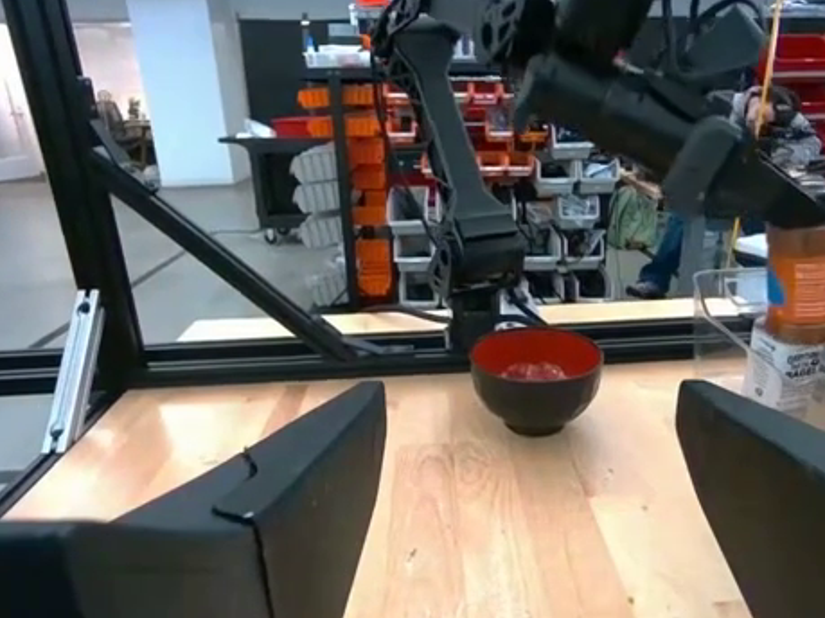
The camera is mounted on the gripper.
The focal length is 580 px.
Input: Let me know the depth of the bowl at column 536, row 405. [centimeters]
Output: 46.5
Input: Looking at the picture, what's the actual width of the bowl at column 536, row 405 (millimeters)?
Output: 103
